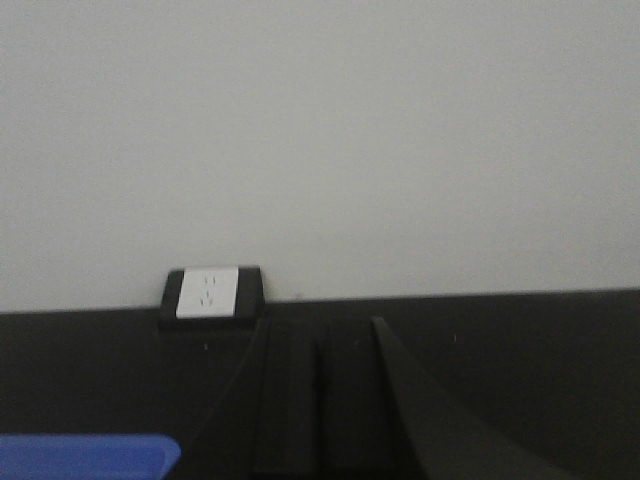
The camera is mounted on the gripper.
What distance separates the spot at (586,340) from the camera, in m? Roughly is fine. Approx. 0.66 m.
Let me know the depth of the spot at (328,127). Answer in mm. Approx. 731 mm.
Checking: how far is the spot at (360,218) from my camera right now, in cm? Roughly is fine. Approx. 77 cm.
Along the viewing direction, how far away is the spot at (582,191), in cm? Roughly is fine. Approx. 74 cm.
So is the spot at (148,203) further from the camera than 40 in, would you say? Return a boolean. False
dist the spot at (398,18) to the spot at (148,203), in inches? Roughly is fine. Approx. 18 in.
